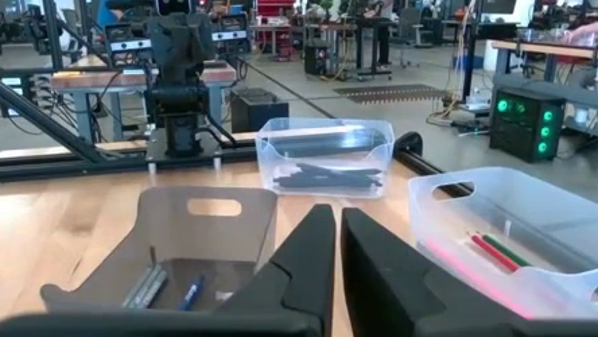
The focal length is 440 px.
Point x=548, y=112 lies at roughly 10.3 ft from the camera.
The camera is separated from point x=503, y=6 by 11.9 ft.
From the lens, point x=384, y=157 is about 2.0 ft away.
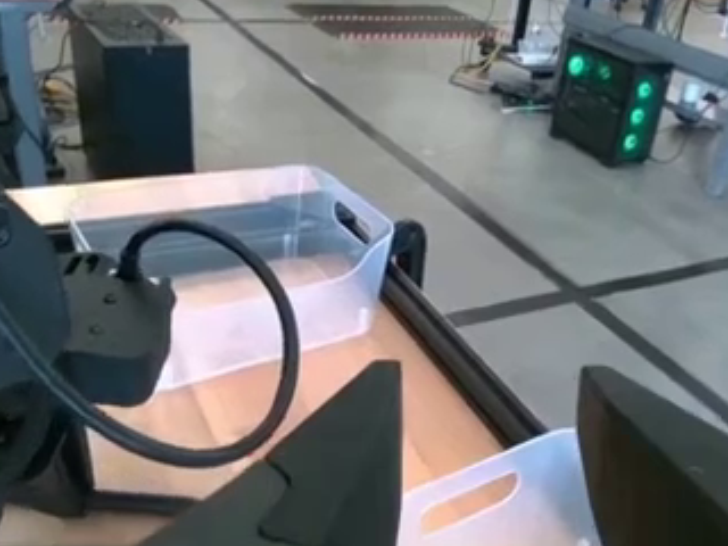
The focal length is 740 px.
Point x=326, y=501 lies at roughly 0.2 ft from the camera.
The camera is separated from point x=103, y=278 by 1.1 ft.
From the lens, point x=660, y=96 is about 10.3 ft away.
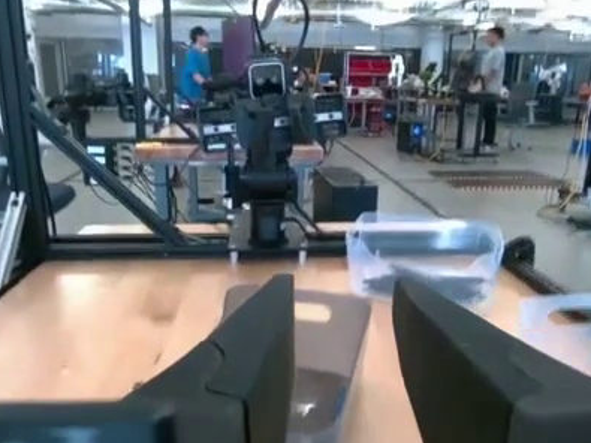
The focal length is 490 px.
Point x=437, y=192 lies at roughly 14.5 ft from the camera.
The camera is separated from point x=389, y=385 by 1.5 ft.
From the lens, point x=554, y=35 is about 16.6 ft away.
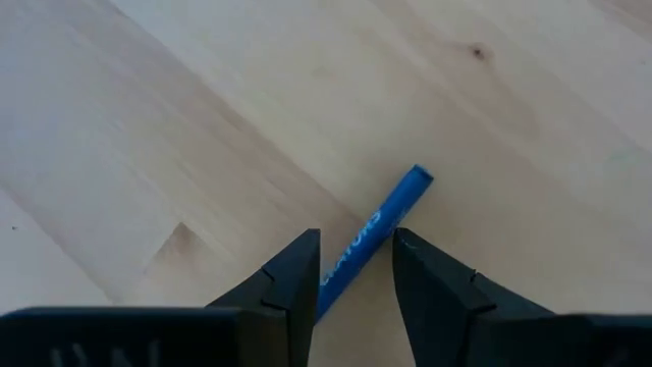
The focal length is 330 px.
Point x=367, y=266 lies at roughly 0.4 ft from the camera.
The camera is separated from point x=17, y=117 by 0.4 ft.
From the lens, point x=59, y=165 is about 0.4 ft away.
